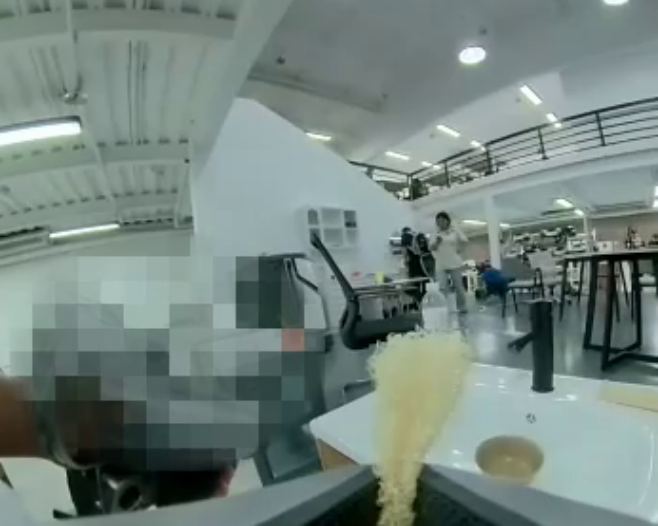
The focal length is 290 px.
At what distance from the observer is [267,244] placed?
3.959 m

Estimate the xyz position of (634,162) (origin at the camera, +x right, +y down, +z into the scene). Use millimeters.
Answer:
(5011, -2113, 3223)

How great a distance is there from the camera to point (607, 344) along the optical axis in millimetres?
1148

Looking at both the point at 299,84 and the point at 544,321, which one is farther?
the point at 299,84

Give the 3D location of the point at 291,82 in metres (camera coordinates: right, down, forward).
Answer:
(-0.856, -3.613, 5.623)

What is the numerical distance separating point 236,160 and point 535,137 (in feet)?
17.875

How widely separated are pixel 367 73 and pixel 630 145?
5107 mm

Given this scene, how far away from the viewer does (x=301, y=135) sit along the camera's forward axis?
15.331 feet

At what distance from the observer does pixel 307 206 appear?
4462mm

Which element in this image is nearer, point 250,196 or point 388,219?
point 250,196

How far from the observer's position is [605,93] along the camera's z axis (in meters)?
3.498

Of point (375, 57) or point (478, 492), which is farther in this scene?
point (375, 57)

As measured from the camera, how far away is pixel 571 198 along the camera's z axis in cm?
442.8

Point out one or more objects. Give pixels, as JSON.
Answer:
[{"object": "bowl", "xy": [510, 456]}]

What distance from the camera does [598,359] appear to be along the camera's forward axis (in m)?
1.335

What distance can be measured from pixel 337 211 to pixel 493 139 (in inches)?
161.22

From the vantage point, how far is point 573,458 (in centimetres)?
22.3

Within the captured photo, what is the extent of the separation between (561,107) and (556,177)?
147.8 centimetres
